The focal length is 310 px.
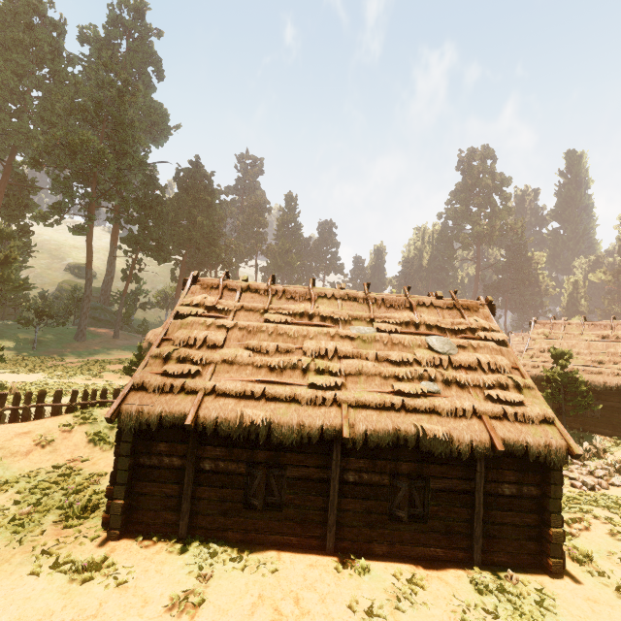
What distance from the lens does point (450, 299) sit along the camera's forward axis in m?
12.9

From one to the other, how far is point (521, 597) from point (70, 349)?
41.7m

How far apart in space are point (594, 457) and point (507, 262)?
6549 cm

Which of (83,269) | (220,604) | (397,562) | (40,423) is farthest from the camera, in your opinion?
(83,269)

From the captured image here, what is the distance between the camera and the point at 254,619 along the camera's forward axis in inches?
244

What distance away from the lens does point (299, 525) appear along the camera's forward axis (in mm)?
8500

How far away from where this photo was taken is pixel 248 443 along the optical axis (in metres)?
8.68

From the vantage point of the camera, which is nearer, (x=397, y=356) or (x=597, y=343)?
(x=397, y=356)

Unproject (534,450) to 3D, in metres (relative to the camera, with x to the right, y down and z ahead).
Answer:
(6.02, 3.77, 8.36)

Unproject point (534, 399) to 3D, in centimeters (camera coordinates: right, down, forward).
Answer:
(686, 272, 952)

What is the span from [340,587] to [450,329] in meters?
8.60

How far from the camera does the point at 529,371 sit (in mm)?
23641

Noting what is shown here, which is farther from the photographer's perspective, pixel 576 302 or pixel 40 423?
pixel 576 302

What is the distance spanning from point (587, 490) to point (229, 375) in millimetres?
17102

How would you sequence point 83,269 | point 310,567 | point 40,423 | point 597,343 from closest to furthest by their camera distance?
point 310,567 → point 40,423 → point 597,343 → point 83,269

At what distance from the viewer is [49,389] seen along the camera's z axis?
1869 centimetres

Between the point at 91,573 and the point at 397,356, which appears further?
the point at 397,356

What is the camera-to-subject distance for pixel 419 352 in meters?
10.5

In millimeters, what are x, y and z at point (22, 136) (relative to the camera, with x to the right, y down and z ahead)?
(-38568, -23349, 41625)

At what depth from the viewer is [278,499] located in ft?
28.5

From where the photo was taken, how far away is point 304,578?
24.1 ft

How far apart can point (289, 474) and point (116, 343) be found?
42182 mm

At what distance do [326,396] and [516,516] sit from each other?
243 inches
